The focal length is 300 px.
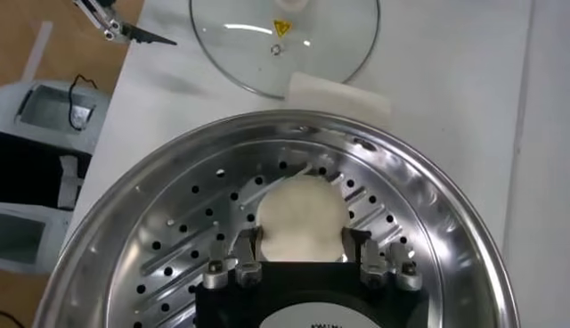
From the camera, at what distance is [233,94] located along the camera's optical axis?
42.5cm

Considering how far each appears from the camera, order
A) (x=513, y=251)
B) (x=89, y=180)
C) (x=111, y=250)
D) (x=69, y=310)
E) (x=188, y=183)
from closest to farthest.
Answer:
(x=69, y=310)
(x=111, y=250)
(x=188, y=183)
(x=89, y=180)
(x=513, y=251)

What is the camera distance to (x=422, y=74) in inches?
18.29

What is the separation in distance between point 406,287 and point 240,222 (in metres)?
0.141

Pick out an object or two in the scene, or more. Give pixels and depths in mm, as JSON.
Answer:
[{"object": "bun", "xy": [300, 218], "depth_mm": 229}]

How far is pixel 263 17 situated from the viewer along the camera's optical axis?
442 mm

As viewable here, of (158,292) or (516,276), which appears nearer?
(158,292)

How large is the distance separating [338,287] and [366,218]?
0.406ft

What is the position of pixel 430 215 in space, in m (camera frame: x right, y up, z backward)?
(0.112, -0.037, -0.231)

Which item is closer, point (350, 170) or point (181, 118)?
point (350, 170)

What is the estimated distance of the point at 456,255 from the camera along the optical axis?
220mm

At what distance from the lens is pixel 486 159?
1.486ft

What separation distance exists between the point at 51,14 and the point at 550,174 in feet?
5.330

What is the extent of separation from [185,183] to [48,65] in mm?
1271

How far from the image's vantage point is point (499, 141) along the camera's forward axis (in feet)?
1.511

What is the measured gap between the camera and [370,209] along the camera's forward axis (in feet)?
0.860

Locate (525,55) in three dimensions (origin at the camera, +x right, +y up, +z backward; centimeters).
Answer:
(39.7, 18.6, -48.9)

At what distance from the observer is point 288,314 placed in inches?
4.88
